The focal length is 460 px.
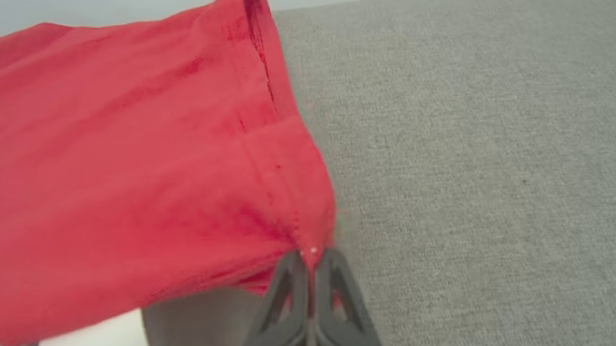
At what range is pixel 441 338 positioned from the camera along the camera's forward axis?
0.15 metres

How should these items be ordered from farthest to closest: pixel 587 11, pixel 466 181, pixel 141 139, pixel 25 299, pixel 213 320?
pixel 587 11 → pixel 141 139 → pixel 466 181 → pixel 213 320 → pixel 25 299

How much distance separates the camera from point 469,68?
271mm

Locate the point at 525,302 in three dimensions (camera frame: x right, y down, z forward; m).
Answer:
(0.079, 0.046, 0.157)

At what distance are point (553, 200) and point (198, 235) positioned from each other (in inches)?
5.76

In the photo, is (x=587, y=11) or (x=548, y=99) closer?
(x=548, y=99)

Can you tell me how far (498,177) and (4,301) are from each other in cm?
19.6

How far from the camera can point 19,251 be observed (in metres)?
0.16

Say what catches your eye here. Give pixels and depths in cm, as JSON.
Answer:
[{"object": "red cloth", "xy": [11, 189], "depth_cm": 20.4}]

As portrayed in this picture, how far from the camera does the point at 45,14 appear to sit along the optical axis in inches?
20.82

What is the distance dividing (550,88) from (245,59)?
169 millimetres

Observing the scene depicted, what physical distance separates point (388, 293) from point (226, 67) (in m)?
0.17

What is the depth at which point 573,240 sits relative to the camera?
174mm

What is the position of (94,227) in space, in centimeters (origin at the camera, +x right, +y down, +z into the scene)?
(-7.5, 1.9, 16.3)

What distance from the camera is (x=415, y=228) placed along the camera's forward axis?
0.611 ft

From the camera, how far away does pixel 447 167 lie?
0.689 feet

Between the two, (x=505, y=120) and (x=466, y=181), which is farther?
(x=505, y=120)

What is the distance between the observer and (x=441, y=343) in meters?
0.15
